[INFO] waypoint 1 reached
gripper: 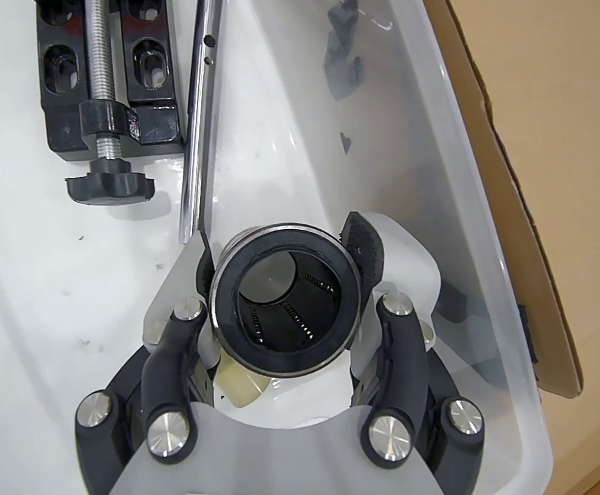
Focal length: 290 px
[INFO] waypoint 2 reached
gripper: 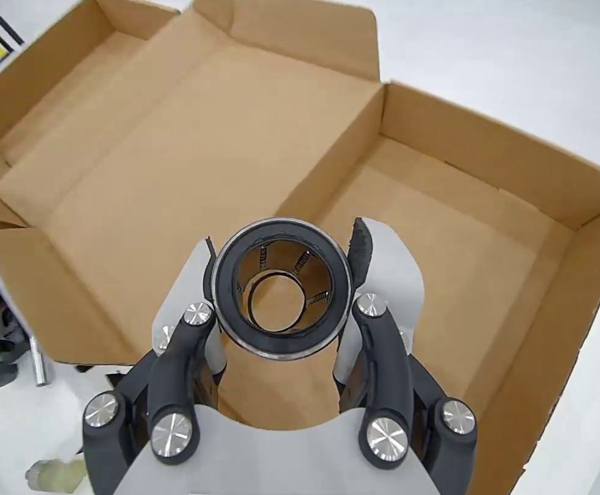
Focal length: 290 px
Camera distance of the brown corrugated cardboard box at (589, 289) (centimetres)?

around 18.7 cm

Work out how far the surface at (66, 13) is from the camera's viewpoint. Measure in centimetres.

around 38.7 cm

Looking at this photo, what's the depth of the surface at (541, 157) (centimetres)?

around 22.6 cm

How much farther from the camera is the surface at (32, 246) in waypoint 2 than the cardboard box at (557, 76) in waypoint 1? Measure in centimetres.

11.4 cm

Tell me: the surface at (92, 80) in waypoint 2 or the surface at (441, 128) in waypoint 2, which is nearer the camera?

the surface at (441, 128) in waypoint 2

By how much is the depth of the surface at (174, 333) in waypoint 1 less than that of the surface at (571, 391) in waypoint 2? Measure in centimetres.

13.1 cm

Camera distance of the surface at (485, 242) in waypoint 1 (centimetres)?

around 7.6 cm

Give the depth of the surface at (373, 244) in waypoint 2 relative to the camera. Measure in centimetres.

around 10.2 cm

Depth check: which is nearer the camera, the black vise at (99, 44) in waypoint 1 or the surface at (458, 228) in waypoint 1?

the surface at (458, 228) in waypoint 1

